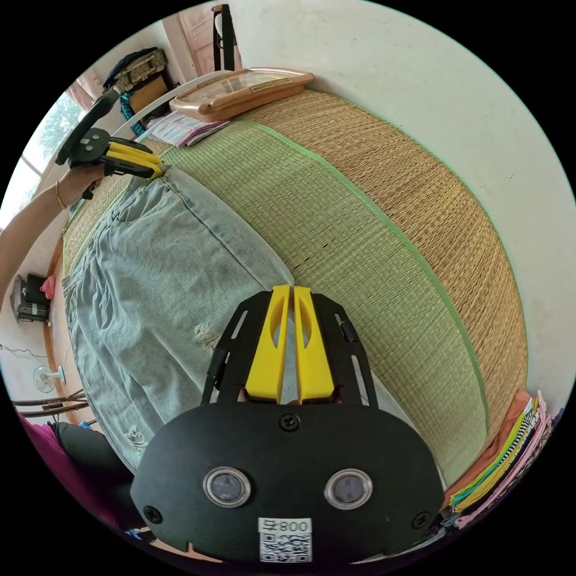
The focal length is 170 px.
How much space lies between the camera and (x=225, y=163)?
22.8cm

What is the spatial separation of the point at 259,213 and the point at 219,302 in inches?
4.91

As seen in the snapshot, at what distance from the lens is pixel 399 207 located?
0.202 metres

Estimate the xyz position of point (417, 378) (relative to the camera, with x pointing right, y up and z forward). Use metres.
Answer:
(0.169, -0.114, 0.169)

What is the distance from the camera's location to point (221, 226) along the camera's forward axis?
193 millimetres

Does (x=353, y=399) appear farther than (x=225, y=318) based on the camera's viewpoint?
No

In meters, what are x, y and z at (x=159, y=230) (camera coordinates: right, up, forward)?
(-0.186, 0.088, 0.188)

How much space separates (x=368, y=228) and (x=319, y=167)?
12.2cm

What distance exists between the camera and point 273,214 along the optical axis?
207 millimetres

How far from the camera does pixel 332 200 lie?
8.11 inches

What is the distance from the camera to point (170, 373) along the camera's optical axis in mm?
166

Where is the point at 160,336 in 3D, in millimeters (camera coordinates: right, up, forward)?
(-156, -53, 163)

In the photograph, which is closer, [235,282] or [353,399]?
[353,399]

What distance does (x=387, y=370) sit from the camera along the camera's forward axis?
17.3 cm

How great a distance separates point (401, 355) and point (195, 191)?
36.6cm

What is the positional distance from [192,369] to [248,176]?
0.922 feet

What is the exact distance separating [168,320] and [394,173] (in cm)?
41.5

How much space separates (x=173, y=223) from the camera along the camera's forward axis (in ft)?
0.632

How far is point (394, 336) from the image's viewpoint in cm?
17.8

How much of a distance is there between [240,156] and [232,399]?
1.087 feet
